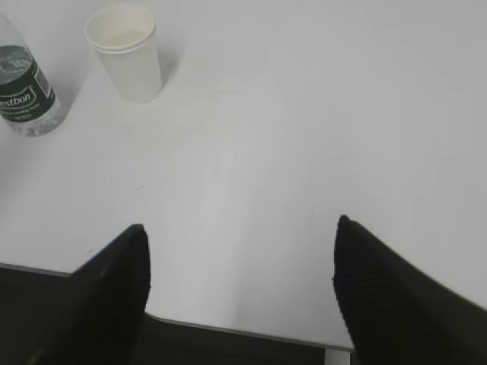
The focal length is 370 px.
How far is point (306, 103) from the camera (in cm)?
45.9
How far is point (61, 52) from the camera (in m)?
0.514
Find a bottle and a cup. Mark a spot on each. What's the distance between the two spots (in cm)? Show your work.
Bottle: pixel (24, 91), depth ≈ 38.2 cm
Cup: pixel (128, 52), depth ≈ 39.7 cm
Gap in the image plane ≈ 11.0 cm
Depth gap = 39.7 − 38.2 = 1.5 cm
Straight-line distance = √(gap in the image plane² + depth gap²) = √(11.0² + 1.5²) = 11.1 cm
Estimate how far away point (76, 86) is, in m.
0.478
